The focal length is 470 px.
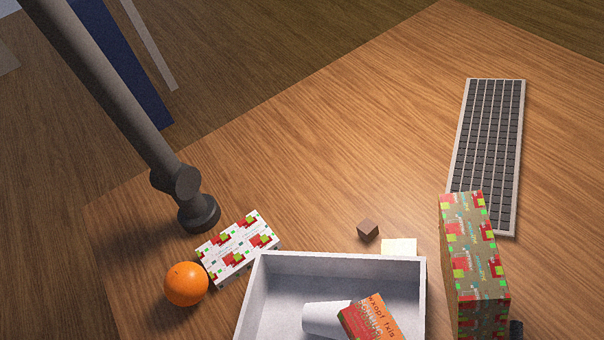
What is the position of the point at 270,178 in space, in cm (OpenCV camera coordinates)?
(-7.2, 1.9, 107.5)

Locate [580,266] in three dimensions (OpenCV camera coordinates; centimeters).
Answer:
(46.3, 16.0, 77.6)

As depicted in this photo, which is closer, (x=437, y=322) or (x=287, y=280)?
(x=437, y=322)

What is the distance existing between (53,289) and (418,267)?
5.636 ft

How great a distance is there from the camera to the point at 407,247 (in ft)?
2.73

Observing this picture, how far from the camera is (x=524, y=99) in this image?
1.03m

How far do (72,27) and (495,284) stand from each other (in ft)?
2.19

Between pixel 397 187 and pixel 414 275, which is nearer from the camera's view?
pixel 414 275

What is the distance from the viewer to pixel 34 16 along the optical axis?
2.072 ft

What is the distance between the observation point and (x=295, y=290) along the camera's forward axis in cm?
86.8

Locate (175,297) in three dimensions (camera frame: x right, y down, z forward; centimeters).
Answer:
(-23.2, 23.3, 85.4)

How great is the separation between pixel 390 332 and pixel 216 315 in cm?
33.9

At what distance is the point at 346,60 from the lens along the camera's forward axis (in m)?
1.30

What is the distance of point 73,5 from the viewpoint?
1.93 meters

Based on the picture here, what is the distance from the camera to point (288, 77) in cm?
252.5

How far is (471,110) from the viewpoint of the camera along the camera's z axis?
104.1 cm

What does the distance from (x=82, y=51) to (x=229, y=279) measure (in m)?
0.48

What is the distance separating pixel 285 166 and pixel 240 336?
17.10 inches

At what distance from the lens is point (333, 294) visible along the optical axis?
0.84m

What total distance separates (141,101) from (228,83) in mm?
510
